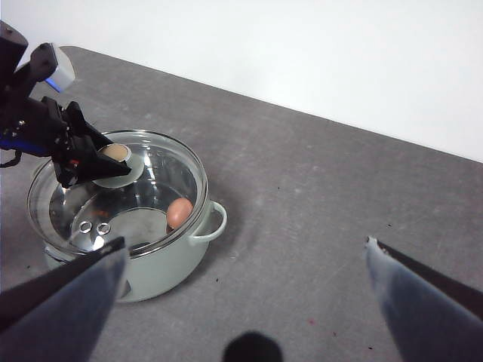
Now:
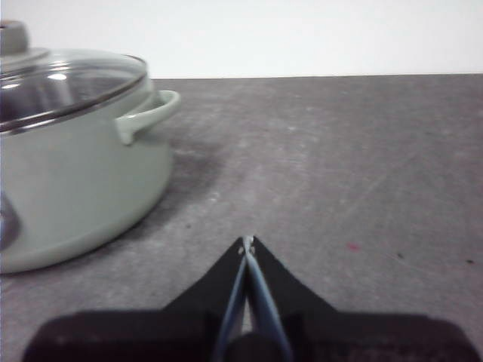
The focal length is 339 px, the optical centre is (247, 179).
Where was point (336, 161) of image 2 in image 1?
[320, 238]
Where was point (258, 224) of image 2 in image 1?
[260, 288]
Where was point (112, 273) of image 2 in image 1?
[171, 309]
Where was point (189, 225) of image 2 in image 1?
[217, 279]
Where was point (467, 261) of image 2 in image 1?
[369, 347]
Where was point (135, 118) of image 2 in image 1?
[199, 238]
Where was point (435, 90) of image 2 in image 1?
[415, 170]
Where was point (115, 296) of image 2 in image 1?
[174, 327]
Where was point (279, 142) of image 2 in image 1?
[285, 206]
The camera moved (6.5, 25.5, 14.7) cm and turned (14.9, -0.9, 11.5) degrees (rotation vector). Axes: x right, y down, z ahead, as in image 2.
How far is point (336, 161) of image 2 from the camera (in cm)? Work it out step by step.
Match in image 1: (320, 238)
Lens distortion: small
Corrected for the turn = (320, 238) rotated by (-14.9, 0.9, -11.5) degrees = (352, 317)
Disparity in y = 317 - 161 = 156 px
Pixels from centre = 317 - 179 = 138 px
Depth = (focal length · move down - pixels from centre · move ahead) / disparity = (339 · 25.5 - 138 · 14.7) / 156 = (8644.5 - 2028.6) / 156 = 6615.9 / 156 = 42.4 cm
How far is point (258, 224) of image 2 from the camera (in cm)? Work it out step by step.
Match in image 1: (260, 288)
Lens distortion: small
Corrected for the turn = (260, 288) rotated by (-14.9, 0.9, -11.5) degrees = (301, 390)
Disparity in y = 390 - 224 = 166 px
Pixels from centre = 390 - 179 = 211 px
Depth = (focal length · move down - pixels from centre · move ahead) / disparity = (339 · 25.5 - 211 · 14.7) / 166 = (8644.5 - 3101.7) / 166 = 5542.8 / 166 = 33.4 cm
